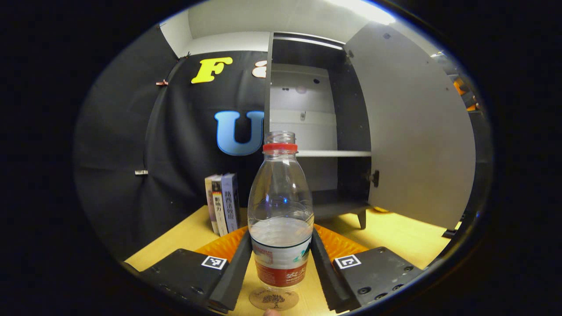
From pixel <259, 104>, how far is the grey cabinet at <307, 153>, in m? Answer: 0.605 m
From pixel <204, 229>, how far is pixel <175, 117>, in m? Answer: 0.759 m
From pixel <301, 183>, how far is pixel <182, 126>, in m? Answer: 0.886 m
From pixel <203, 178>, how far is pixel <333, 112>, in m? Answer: 0.834 m
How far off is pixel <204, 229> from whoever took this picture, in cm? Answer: 44.6 cm
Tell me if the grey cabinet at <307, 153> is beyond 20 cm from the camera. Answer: yes
